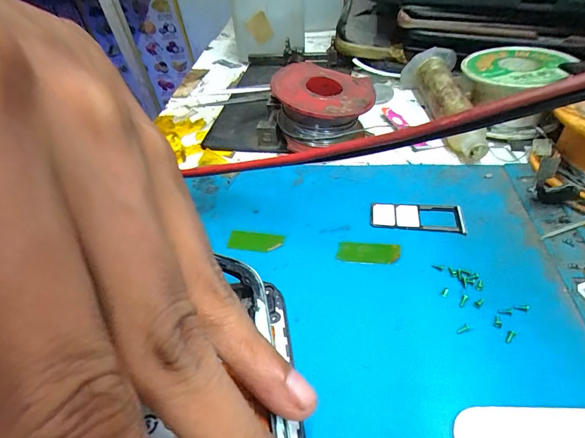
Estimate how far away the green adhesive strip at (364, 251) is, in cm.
13.7
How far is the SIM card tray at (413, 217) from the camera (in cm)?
14.7
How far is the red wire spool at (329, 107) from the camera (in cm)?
18.0
